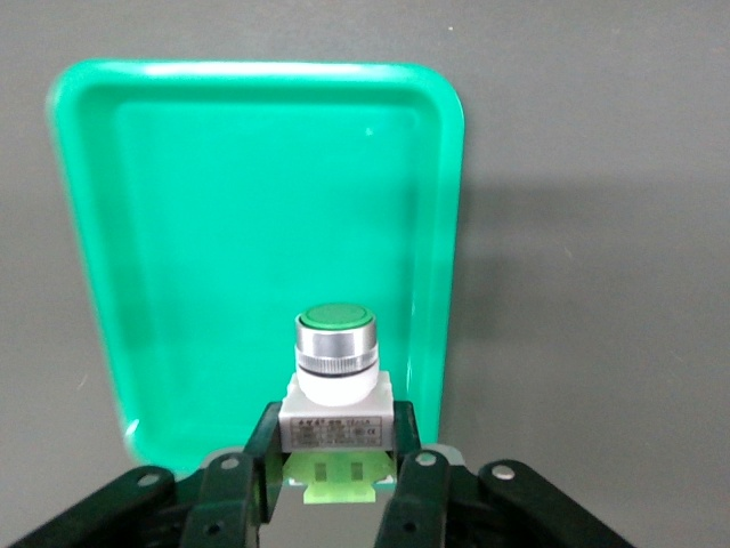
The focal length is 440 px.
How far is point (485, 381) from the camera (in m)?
0.375
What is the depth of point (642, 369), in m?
0.363
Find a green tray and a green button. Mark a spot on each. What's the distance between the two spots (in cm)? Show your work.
Green tray: pixel (246, 194), depth ≈ 32.6 cm
Green button: pixel (340, 316), depth ≈ 14.7 cm
Difference across the image ≈ 11.0 cm
Depth difference = 32.6 − 14.7 = 17.9 cm
Straight-line distance = √(difference across the image² + depth difference²) = √(11.0² + 17.9²) = 21.0 cm
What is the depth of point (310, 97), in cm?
29.4
